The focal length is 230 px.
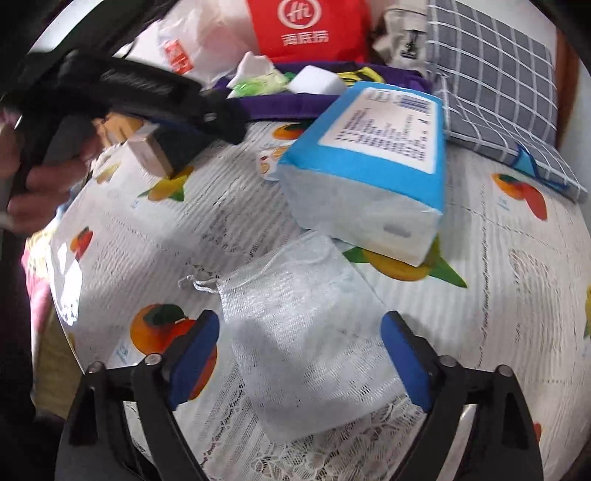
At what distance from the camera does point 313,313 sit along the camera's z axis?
0.12 metres

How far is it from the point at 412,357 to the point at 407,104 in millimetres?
170

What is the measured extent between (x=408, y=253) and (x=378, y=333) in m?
0.05

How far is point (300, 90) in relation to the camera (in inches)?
9.57

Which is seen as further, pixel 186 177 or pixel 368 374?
pixel 186 177

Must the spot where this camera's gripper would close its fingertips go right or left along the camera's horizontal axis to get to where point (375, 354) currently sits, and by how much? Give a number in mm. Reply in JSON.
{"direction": "right", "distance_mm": 39}

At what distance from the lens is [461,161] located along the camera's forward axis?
17.7 centimetres

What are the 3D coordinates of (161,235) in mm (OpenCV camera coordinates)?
(-125, -14, 179)

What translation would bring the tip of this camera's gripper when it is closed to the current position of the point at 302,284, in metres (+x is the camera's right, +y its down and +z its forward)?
(0.000, -0.017, 0.007)

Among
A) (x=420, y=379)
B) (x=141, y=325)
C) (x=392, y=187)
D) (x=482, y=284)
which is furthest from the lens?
(x=141, y=325)

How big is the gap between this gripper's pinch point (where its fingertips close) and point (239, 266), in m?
0.05

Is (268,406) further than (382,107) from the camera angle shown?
No

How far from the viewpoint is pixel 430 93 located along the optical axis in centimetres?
21.3

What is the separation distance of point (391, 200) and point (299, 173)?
0.05 metres

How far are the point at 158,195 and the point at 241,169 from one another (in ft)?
0.34

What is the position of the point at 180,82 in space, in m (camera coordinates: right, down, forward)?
(-0.054, -0.077, 0.071)

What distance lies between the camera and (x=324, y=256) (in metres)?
0.14

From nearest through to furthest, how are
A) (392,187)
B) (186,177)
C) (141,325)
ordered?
(392,187), (141,325), (186,177)

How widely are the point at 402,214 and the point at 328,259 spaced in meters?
0.06

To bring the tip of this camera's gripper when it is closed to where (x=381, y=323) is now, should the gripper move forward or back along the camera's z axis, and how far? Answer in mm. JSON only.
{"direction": "back", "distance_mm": 20}

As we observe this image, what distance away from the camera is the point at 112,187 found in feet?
0.86

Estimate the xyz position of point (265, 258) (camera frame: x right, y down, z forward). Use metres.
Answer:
(-0.023, 0.005, 0.149)

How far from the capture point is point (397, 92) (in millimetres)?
149

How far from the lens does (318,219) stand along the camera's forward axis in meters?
0.14

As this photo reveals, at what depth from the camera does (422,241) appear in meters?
0.11

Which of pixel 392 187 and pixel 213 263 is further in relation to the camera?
pixel 213 263

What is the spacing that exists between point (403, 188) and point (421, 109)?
97 millimetres
